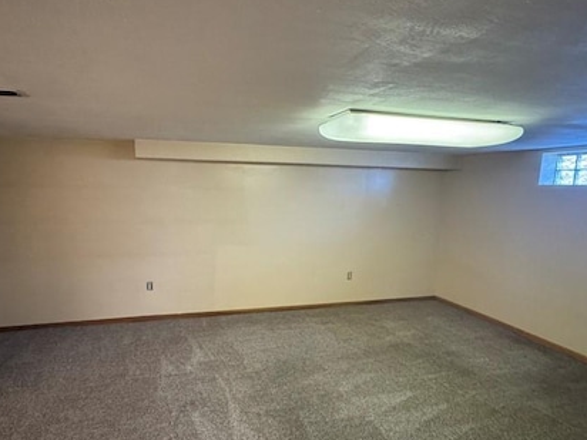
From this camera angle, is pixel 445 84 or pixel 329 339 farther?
pixel 329 339

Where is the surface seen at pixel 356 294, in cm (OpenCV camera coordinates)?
(88, 109, 543)

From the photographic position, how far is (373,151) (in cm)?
479

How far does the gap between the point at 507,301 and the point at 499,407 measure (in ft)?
6.93

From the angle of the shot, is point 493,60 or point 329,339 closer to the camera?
point 493,60

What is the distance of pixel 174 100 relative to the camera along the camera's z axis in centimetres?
200

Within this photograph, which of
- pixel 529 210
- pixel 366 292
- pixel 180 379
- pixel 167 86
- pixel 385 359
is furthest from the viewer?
pixel 366 292

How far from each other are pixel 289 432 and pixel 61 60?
2531 mm

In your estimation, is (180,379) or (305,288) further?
(305,288)

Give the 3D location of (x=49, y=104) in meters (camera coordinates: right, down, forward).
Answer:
(-1.45, -0.68, 2.06)

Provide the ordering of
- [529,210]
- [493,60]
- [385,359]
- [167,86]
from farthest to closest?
1. [529,210]
2. [385,359]
3. [167,86]
4. [493,60]

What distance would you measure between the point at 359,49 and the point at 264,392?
2.67 metres

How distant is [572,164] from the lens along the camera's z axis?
4210 mm

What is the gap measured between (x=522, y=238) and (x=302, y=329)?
9.19 ft

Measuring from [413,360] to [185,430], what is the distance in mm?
2313

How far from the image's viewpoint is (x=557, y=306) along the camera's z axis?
13.9 ft

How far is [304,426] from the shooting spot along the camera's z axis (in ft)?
8.48

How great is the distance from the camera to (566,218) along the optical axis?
4183 millimetres

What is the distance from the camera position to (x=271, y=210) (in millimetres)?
4792

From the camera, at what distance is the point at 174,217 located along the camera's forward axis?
14.3ft

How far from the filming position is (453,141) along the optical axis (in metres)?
2.74

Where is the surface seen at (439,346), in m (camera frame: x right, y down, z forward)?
(1.54, 1.38, 4.11)

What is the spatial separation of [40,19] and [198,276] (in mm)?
3843
